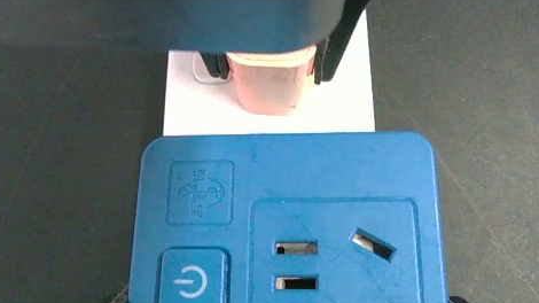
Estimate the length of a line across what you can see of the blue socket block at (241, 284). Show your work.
Actual size ~ 5.8 cm
Opposite edges: (130, 284), (444, 284)
Apparent size = 444 - 130 = 314 px
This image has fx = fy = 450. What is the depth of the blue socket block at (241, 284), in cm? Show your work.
Depth = focal length * actual size / apparent size = 450 * 5.8 / 314 = 8.3 cm
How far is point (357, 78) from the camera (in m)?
0.17
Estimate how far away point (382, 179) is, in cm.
8.6
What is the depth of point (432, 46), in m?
0.21
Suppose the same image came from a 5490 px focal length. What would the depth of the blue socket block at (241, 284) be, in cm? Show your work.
Depth = focal length * actual size / apparent size = 5490 * 5.8 / 314 = 101.4 cm
